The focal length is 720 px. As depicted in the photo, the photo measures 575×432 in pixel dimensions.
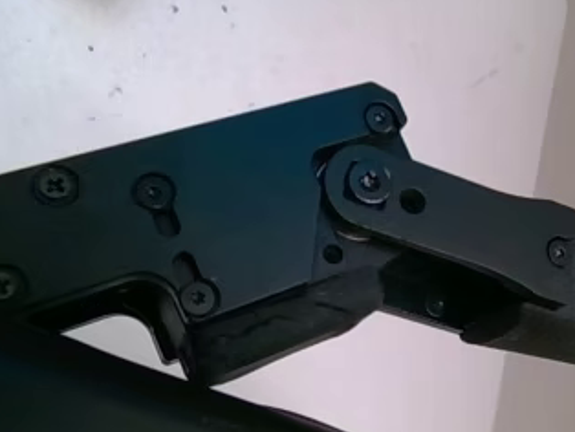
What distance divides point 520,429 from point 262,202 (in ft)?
2.138

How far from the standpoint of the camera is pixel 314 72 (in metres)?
0.373

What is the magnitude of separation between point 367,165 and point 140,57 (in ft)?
0.661

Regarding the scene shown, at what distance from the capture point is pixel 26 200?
7.9 cm

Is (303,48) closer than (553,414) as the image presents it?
Yes

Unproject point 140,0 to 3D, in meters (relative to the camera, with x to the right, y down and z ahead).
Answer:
(-0.050, -0.075, 0.275)

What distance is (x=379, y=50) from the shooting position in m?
0.435

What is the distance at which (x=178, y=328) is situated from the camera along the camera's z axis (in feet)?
0.271

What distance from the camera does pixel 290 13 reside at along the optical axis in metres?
0.356

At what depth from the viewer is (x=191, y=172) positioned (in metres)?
0.084

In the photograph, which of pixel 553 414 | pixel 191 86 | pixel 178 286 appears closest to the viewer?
pixel 178 286

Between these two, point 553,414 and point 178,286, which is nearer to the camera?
point 178,286

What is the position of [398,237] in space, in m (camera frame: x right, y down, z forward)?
(0.013, 0.003, 0.087)

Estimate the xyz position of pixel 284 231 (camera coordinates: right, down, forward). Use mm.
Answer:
(0, 2, 85)

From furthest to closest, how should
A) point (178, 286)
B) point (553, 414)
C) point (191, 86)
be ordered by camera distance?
point (553, 414) → point (191, 86) → point (178, 286)

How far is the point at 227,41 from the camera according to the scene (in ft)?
1.039

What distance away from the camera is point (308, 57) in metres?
0.370

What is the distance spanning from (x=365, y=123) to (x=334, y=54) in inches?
12.01

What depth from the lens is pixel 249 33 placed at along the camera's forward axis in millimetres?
329

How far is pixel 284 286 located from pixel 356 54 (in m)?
0.344

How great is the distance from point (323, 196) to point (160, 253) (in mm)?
20

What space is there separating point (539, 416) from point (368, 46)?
16.59 inches

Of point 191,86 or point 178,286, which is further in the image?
point 191,86
